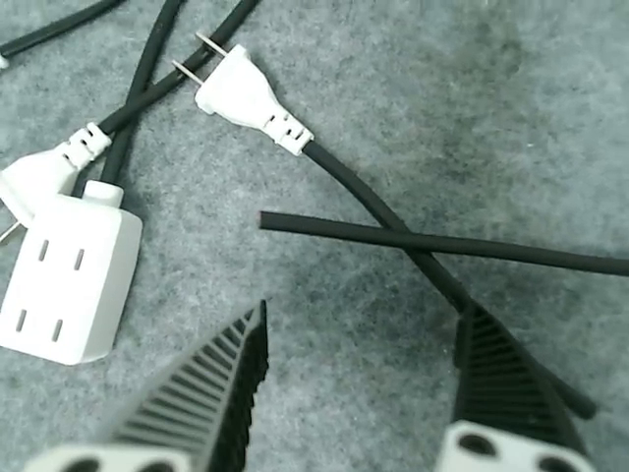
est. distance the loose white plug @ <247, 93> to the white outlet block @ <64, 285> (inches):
3.2
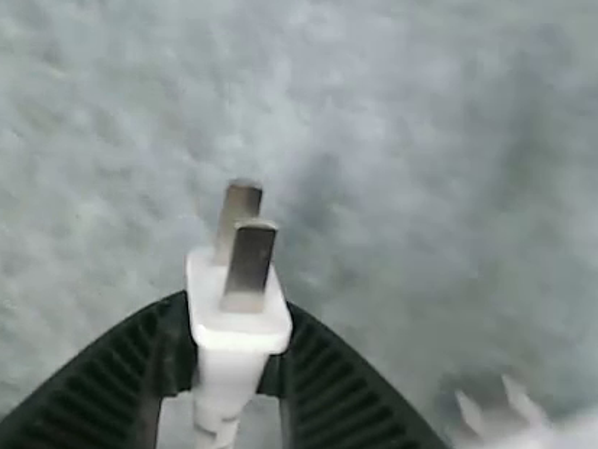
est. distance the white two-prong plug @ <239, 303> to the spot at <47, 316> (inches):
2.3
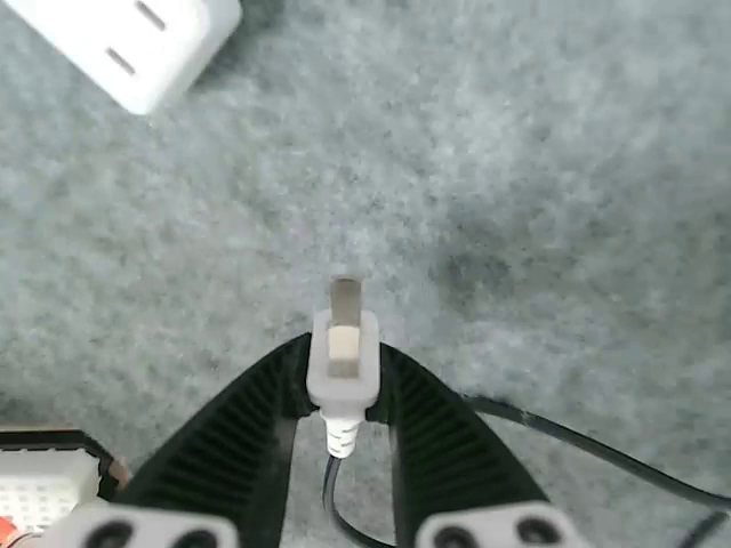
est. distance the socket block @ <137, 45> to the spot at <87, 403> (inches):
6.2
